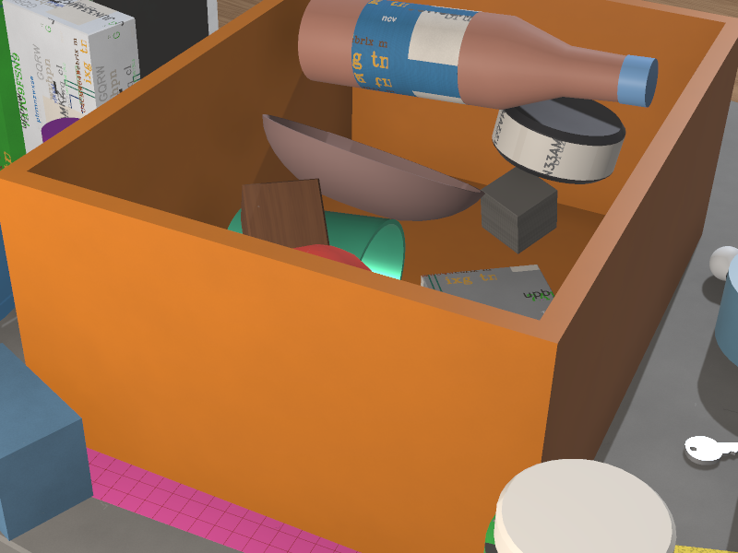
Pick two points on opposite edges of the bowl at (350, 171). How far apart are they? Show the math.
True size: about 12.5 cm
Opposite edges: (269, 143), (460, 211)
Size in the image = sqrt((460 - 269)^2 + (211 - 143)^2) = 203 px
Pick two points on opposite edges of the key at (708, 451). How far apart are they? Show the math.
True size: about 2.5 cm
Opposite edges: (684, 447), (727, 455)
Size in the image = sqrt((727 - 684)^2 + (455 - 447)^2) = 44 px
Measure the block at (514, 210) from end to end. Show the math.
True size: about 5.3 cm
Opposite edges: (487, 230), (550, 186)
Size in the image = sqrt((550 - 487)^2 + (230 - 186)^2) = 77 px
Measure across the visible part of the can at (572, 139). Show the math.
True size: about 8.4 cm
Opposite edges: (493, 130), (621, 146)
Size in the image = sqrt((621 - 493)^2 + (146 - 130)^2) = 129 px
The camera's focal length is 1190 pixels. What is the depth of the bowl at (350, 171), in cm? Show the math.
Depth = focal length * true size / size in the image = 1190 * 12.5 / 203 = 73.3 cm
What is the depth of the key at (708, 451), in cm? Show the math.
Depth = focal length * true size / size in the image = 1190 * 2.5 / 44 = 67.6 cm
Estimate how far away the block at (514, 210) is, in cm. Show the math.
Depth = focal length * true size / size in the image = 1190 * 5.3 / 77 = 81.9 cm
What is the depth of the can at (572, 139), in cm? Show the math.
Depth = focal length * true size / size in the image = 1190 * 8.4 / 129 = 77.5 cm
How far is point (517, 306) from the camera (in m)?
0.758
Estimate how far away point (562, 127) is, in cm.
76.6
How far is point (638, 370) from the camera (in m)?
0.758
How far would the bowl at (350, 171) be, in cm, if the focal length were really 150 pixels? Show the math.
Depth = focal length * true size / size in the image = 150 * 12.5 / 203 = 9.2 cm
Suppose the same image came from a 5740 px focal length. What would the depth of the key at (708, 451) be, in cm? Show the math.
Depth = focal length * true size / size in the image = 5740 * 2.5 / 44 = 326.1 cm
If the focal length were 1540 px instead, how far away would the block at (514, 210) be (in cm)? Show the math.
Depth = focal length * true size / size in the image = 1540 * 5.3 / 77 = 106.0 cm
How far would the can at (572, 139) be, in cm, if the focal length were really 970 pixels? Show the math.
Depth = focal length * true size / size in the image = 970 * 8.4 / 129 = 63.2 cm
